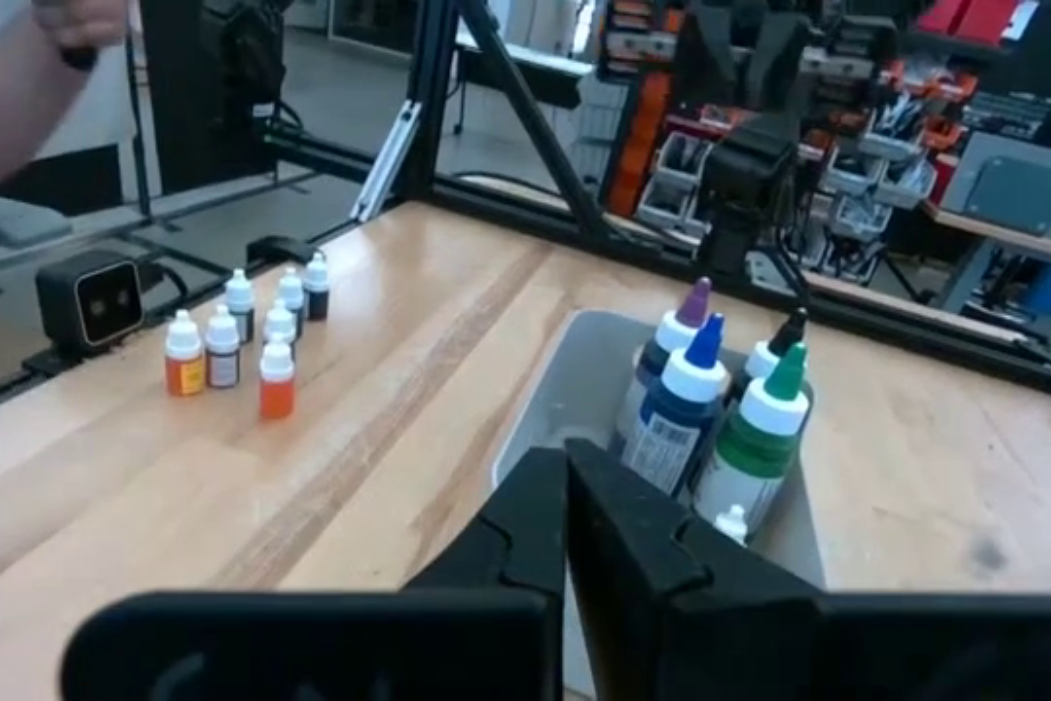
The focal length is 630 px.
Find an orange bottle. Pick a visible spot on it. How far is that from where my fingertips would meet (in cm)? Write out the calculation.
Where the fingertips would meet: pixel (562, 461), depth ≈ 10.9 cm
Orange bottle: pixel (275, 359), depth ≈ 34.2 cm
Forward = object depth - fingertip depth = 34.2 - 10.9 = 23.3 cm
Right of the fingertips ≈ -13.4 cm
Down from the fingertips ≈ -1.5 cm
Straight-line distance = √(forward² + right² + down²) = √(23.3² + (-13.4)² + (-1.5)²) = 26.9 cm
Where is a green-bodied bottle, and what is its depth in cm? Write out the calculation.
Position in the image: (756, 446)
Opposite edges: (723, 513), (805, 350)
Apparent size = √((805 - 723)² + (513 - 350)²) = 182 px
Actual size ≈ 8.8 cm
Distance = focal length × actual size / apparent size = 630 × 8.8 / 182 = 30.5 cm
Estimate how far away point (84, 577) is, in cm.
24.7
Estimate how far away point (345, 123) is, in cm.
332.8
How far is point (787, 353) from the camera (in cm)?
28.5
